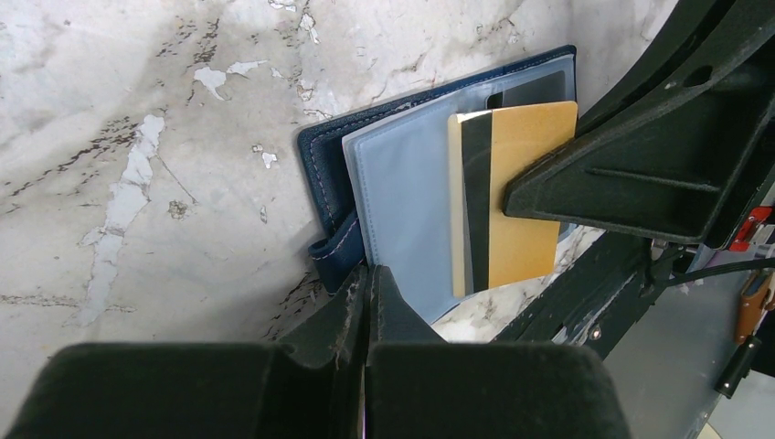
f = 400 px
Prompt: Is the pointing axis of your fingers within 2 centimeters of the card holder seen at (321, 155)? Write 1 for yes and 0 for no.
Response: 0

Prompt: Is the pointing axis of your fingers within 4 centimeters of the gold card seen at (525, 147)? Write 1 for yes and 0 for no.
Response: 0

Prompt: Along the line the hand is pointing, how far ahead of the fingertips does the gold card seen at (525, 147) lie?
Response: 4.6 centimeters

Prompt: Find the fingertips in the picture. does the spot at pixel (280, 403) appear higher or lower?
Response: lower

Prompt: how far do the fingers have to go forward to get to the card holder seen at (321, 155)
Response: 2.2 centimeters

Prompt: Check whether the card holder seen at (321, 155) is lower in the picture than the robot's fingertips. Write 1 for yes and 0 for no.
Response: 0

